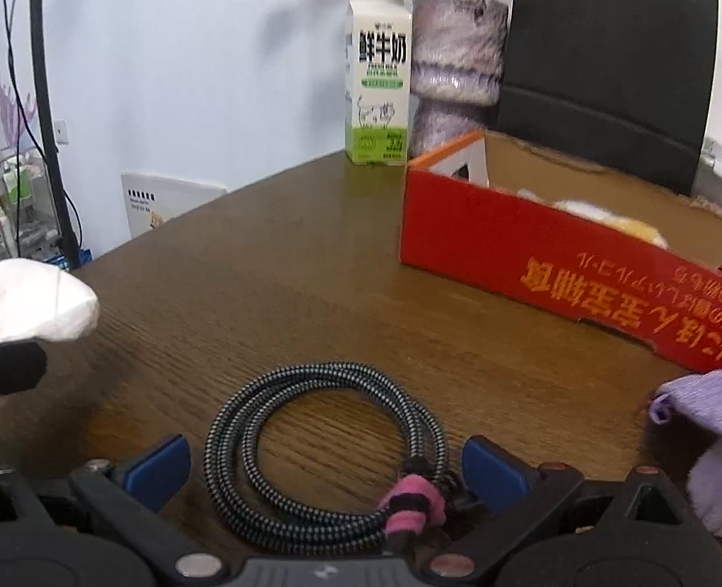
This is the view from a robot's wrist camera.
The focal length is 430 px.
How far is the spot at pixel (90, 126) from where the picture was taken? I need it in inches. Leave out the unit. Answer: 41.8
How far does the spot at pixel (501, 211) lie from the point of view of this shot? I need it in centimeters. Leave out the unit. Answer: 25.3
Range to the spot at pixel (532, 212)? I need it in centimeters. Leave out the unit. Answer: 24.4
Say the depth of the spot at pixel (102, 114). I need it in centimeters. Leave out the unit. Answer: 101.0
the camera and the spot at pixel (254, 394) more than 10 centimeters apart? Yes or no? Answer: Yes.
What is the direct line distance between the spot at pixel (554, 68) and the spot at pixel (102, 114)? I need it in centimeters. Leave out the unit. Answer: 115.8
